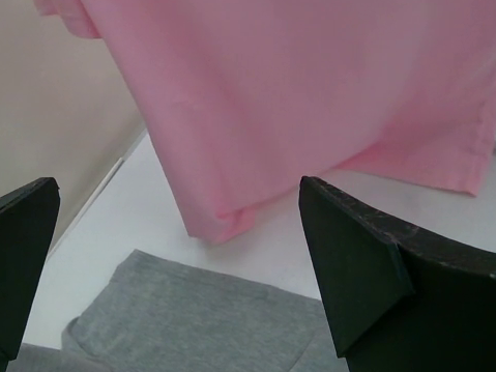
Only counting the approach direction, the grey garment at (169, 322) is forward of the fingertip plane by 6.4 cm.
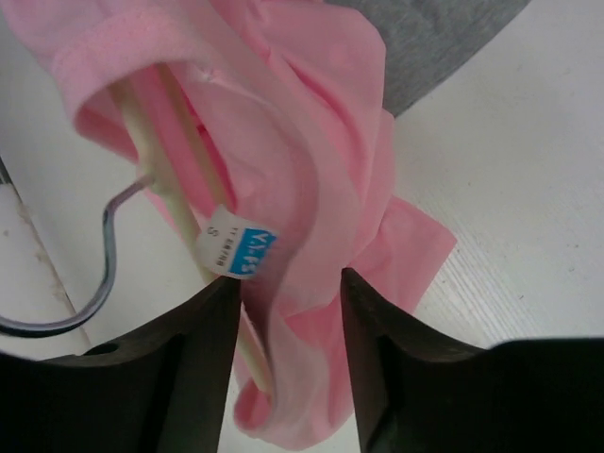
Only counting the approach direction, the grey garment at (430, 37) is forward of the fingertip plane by 25.7 cm.
